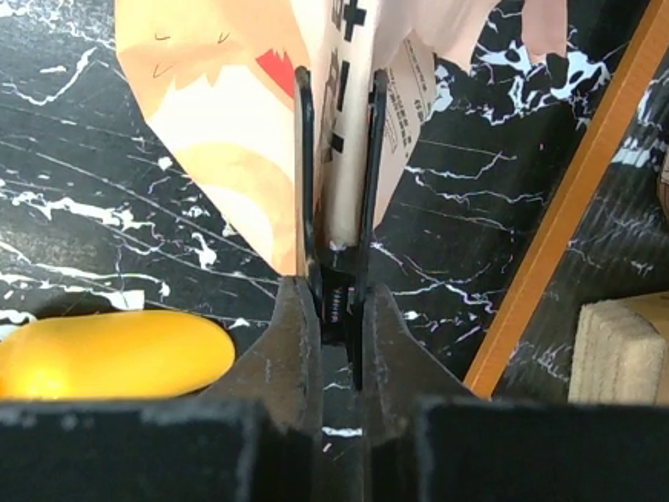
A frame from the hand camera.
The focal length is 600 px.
Question: Compared with the black clip near (339, 289), is point (269, 112) farther from the camera? (yes/no)
Answer: yes

Question: Any idea how far the black clip near (339, 289) is from point (100, 338)?
Answer: ~21.5 centimetres

Question: Please estimate how far point (322, 203) lies from point (166, 363).
Answer: ~21.9 centimetres

Question: Please verify whether the lens is less than 60 centimetres from point (22, 320). (yes/no)
Answer: yes

Question: Looking at this photo, what's the depth of point (100, 338)?
Answer: ~31.4 centimetres

Question: I want to know how far point (112, 54) is from the camera.
Answer: ~27.6 centimetres

Question: What's the distance from my viewpoint to point (166, 363)?
Answer: ~32.9 centimetres

Question: How far from the camera would you say point (382, 254) is?
Answer: ~35.3 centimetres

